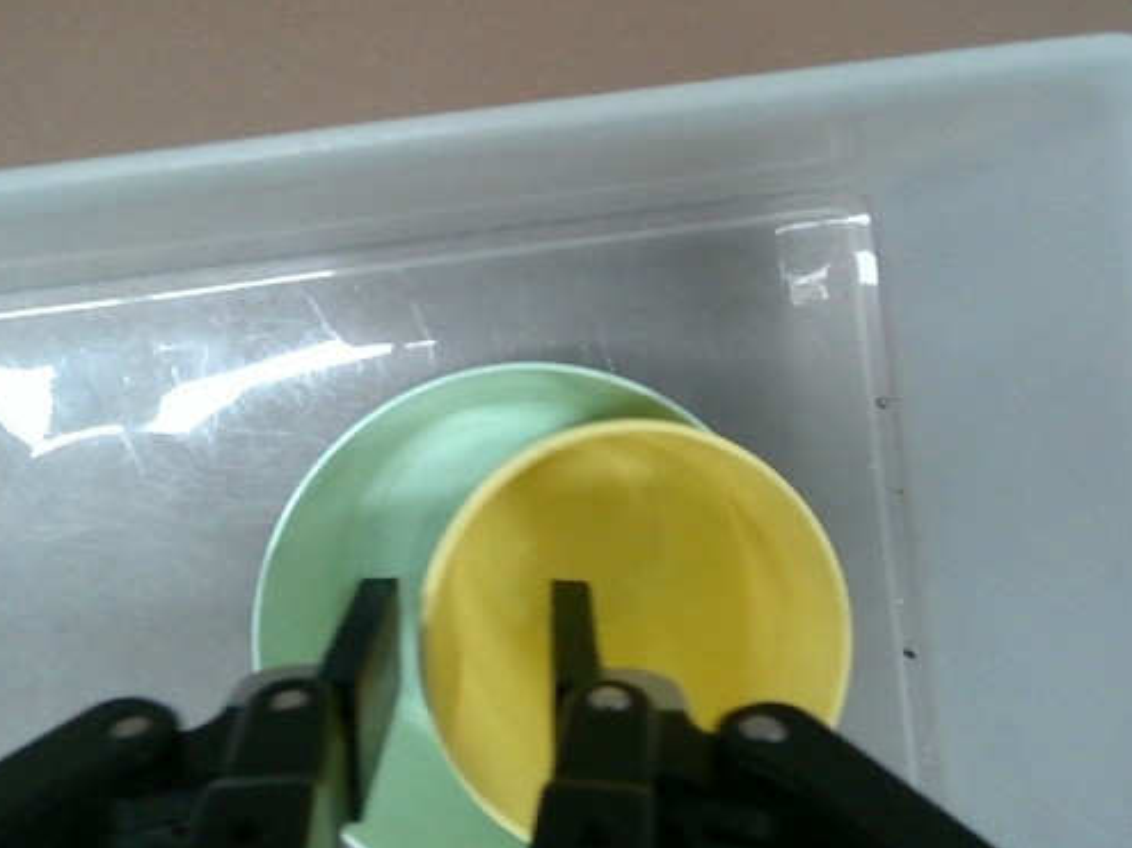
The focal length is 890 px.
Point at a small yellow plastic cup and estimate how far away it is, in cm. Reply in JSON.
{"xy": [710, 563], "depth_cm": 19.4}
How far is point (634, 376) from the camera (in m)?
0.240
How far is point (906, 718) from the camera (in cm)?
24.6
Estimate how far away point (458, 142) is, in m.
0.139
